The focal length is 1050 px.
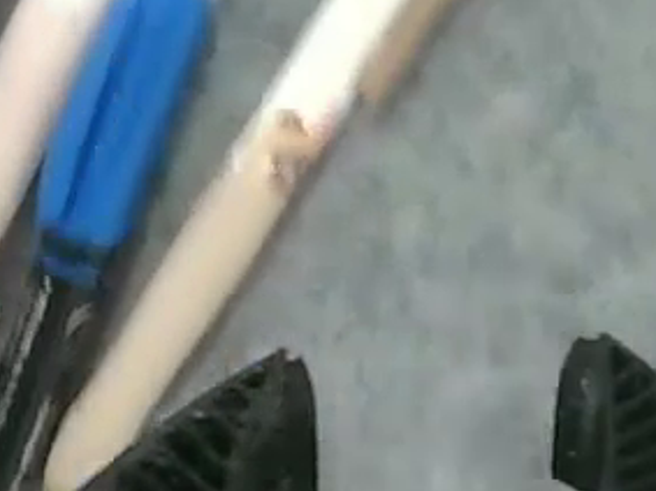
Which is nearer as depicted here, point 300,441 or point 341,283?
point 300,441

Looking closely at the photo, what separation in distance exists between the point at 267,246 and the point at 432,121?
0.032 meters

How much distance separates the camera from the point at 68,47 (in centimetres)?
15.0

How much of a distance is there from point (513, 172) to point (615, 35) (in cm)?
2.5

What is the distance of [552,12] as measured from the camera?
15.0 cm

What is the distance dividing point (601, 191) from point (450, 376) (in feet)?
0.124

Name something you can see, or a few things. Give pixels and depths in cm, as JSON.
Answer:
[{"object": "blue pen", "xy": [124, 133], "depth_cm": 15.1}, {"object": "beige pen", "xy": [344, 93], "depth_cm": 15.4}]

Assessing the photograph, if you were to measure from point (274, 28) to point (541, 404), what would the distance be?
0.072 metres

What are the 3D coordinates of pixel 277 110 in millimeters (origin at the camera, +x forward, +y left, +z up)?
(153, 7, 20)

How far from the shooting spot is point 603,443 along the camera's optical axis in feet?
0.373

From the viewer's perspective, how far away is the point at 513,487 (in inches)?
6.80

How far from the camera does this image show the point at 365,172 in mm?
158

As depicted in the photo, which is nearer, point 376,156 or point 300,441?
point 300,441

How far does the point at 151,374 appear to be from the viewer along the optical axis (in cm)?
16.4

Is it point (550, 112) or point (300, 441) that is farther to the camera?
point (550, 112)

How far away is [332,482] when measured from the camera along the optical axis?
174 millimetres

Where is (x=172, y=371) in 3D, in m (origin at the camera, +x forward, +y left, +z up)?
(0.166, 0.024, -0.020)

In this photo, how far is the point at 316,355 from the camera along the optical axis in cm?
16.8
